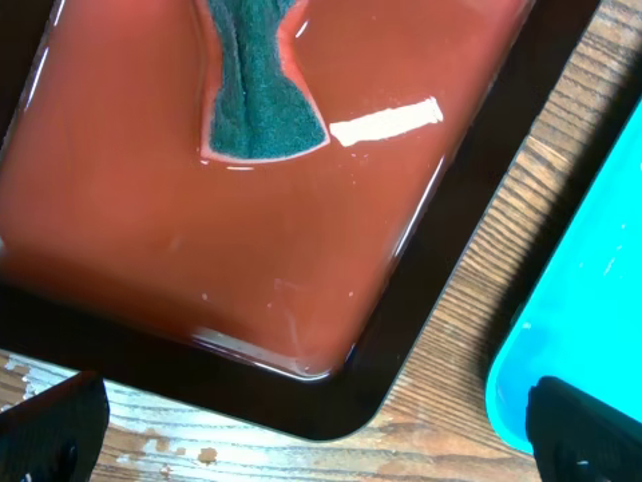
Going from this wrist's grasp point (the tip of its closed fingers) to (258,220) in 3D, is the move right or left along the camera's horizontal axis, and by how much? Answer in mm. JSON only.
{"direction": "left", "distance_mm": 27}

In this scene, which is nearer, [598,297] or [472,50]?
[472,50]

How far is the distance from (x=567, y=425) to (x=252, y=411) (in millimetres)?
132

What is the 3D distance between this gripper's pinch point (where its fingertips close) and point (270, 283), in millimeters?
114

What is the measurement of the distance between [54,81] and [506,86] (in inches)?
7.41

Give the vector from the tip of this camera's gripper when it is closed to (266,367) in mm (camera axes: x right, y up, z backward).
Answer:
(-25, -29, -120)

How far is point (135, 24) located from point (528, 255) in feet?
0.714

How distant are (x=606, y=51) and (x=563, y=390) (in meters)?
0.203

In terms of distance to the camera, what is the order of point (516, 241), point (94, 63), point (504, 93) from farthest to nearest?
point (516, 241)
point (504, 93)
point (94, 63)

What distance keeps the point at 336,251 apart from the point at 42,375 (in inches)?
5.84

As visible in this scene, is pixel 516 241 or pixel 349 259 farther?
pixel 516 241

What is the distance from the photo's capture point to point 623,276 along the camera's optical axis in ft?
0.811

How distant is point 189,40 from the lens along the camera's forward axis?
17.4cm

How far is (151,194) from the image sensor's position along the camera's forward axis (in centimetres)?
18.6

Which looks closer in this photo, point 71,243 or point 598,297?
point 71,243

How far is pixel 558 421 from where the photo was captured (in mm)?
85

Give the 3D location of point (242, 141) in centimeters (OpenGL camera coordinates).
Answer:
(-2.9, 3.7, -16.1)

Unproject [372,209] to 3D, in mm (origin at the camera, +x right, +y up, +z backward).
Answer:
(24, 15, -208)

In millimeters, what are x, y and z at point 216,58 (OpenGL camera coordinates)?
(-38, 66, -157)

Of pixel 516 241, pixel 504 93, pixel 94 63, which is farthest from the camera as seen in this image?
pixel 516 241

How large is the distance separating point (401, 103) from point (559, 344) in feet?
0.547

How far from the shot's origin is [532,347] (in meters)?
0.246

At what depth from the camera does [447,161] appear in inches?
8.20

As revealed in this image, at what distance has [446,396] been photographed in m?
0.248

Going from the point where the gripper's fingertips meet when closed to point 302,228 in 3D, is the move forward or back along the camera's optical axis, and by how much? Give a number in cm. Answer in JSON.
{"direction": "forward", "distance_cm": 10.8}

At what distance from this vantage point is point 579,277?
0.241m

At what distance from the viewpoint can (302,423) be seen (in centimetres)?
19.1
